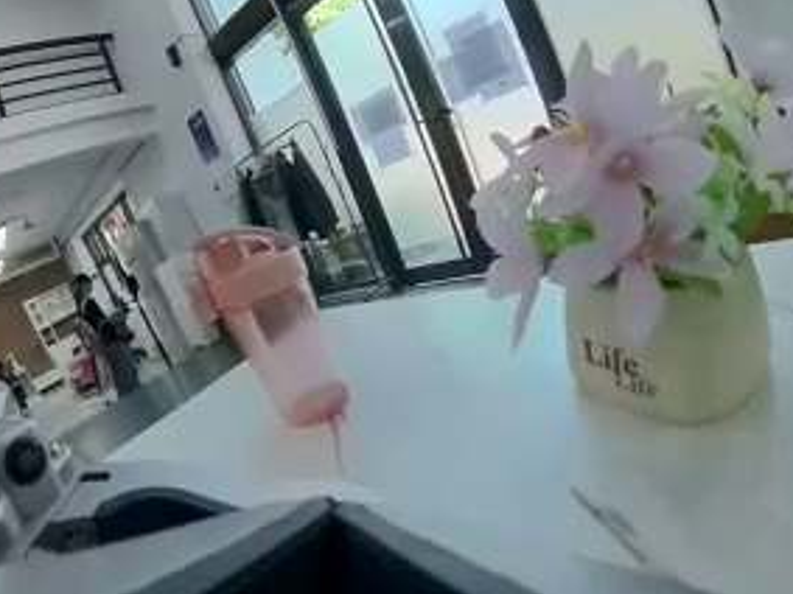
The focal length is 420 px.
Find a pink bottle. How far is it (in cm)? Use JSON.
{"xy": [256, 275], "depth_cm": 31.3}
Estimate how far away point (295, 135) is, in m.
3.092
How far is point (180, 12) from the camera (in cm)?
310.1
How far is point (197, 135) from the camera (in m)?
3.560
